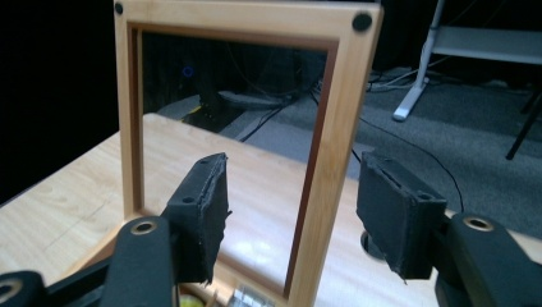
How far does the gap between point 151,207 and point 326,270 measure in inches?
8.32

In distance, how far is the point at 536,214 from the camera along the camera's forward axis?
3.408ft

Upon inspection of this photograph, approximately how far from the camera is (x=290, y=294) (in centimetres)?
21.4

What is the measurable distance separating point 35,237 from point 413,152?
1411mm

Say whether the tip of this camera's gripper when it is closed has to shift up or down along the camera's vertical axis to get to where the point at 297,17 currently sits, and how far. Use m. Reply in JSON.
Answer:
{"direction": "up", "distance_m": 0.089}

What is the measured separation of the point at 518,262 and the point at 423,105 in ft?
5.96

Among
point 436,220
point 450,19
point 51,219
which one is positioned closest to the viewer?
point 436,220

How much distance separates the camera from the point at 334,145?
0.562 ft

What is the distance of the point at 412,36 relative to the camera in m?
1.78

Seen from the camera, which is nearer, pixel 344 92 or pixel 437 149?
pixel 344 92

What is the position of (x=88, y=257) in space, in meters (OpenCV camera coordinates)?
(-0.186, 0.107, 0.282)

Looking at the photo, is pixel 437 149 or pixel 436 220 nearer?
pixel 436 220

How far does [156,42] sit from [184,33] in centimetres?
4.5

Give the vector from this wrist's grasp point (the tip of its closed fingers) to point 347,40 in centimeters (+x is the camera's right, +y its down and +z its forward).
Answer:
(3.4, -7.0, 4.2)

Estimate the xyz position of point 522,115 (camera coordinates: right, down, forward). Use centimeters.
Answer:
(133.4, -19.9, 146.3)

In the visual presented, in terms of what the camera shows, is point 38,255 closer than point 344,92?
No

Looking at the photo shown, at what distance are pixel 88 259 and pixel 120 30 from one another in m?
0.23

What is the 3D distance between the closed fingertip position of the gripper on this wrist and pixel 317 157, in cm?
6.9

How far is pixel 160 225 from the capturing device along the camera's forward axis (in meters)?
0.07

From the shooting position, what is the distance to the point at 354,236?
0.35m

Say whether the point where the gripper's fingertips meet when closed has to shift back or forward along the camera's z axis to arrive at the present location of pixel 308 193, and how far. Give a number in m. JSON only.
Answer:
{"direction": "forward", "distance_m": 0.075}

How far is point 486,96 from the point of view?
5.323ft

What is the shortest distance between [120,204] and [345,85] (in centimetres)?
40.6

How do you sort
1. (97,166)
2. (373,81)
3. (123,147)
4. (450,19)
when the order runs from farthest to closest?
(373,81)
(450,19)
(97,166)
(123,147)

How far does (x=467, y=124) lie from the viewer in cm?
145.6

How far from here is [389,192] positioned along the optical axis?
77 mm

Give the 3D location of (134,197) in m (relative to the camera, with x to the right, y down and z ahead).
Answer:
(-0.146, 0.048, 0.298)
